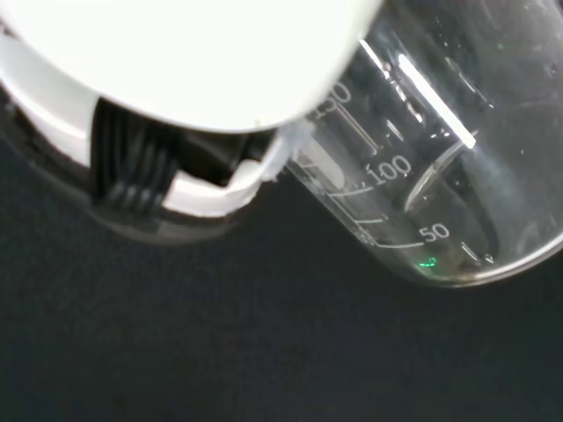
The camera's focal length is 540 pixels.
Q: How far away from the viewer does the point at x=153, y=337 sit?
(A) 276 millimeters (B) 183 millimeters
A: A
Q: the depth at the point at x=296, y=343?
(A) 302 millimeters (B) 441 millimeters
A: A
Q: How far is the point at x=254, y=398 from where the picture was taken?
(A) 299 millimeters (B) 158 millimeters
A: A
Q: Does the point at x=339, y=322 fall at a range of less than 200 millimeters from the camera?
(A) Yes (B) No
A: B
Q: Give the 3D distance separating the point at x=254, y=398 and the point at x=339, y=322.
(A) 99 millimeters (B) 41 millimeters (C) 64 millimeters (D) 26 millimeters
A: C
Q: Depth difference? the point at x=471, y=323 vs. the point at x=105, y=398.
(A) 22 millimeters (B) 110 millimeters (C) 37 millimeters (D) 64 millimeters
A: D
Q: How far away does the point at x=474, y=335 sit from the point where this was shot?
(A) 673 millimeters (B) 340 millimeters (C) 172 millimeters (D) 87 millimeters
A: B
